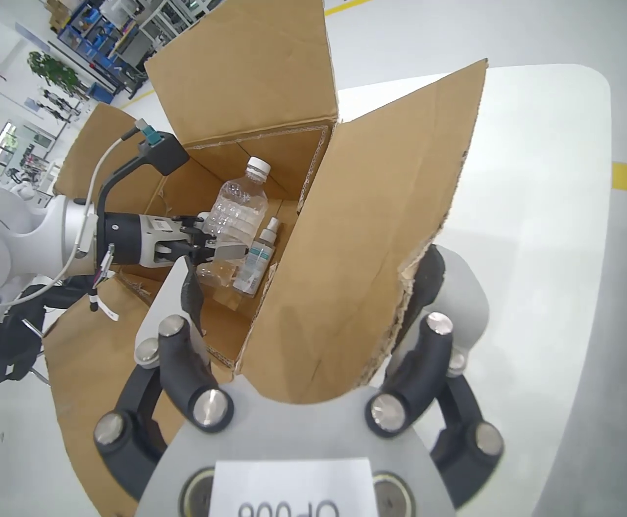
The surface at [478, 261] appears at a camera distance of 25.1 centimeters.
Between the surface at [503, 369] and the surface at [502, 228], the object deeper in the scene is the surface at [502, 228].
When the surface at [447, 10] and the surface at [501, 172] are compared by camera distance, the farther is the surface at [447, 10].
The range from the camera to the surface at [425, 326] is 7.4 centimeters.
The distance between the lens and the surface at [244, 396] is 6.1 centimeters.
